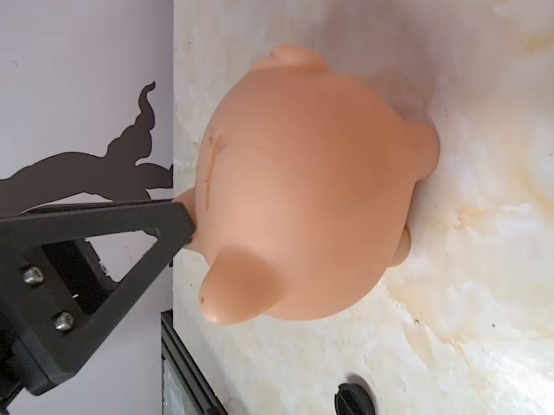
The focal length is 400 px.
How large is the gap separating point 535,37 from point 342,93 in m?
0.079

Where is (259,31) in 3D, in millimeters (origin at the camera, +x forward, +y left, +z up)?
(344, 11, 131)

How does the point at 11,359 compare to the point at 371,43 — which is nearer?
the point at 11,359

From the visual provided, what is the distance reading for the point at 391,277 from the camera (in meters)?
0.224

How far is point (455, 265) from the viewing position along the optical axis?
0.185 meters

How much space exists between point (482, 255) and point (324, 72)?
0.105 metres

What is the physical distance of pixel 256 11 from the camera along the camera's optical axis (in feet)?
1.139

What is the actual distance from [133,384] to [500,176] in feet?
2.193

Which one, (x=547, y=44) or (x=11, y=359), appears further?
(x=11, y=359)

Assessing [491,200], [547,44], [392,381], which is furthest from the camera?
[392,381]

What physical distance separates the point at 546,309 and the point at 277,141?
0.127 meters

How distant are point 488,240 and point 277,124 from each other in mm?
104

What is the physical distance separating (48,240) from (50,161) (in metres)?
0.425

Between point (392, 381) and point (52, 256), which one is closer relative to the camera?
point (52, 256)

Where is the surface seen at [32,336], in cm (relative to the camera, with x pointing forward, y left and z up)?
(17.1, 9.4, -4.8)

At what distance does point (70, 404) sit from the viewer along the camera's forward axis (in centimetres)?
63.5

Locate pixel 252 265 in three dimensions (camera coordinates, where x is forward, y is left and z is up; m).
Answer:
(0.164, 0.009, -0.022)

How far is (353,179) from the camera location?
16.1 centimetres

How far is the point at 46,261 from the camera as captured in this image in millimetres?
181

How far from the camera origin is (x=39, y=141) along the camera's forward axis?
546 mm

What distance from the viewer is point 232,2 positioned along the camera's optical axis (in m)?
0.384

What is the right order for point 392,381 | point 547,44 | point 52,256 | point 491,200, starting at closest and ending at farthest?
1. point 547,44
2. point 491,200
3. point 52,256
4. point 392,381

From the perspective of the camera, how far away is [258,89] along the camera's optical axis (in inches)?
6.77
